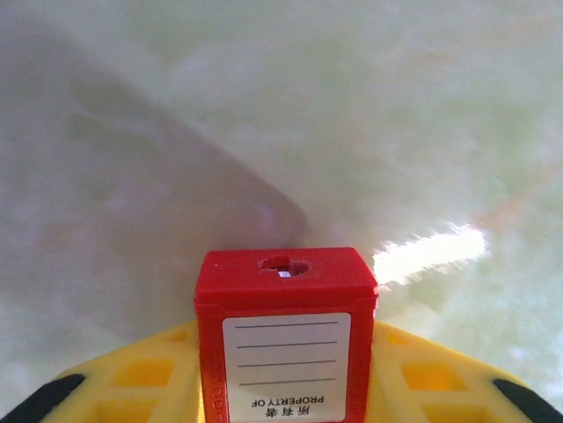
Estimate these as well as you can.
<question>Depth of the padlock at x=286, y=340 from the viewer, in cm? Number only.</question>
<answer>7.4</answer>
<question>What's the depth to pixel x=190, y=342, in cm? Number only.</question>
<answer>7.8</answer>
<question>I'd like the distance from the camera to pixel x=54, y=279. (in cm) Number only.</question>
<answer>8.9</answer>
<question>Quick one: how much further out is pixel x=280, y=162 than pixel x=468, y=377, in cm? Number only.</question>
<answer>2.1</answer>
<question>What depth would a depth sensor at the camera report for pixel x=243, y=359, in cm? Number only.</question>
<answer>7.5</answer>
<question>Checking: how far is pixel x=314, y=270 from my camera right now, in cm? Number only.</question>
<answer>7.8</answer>
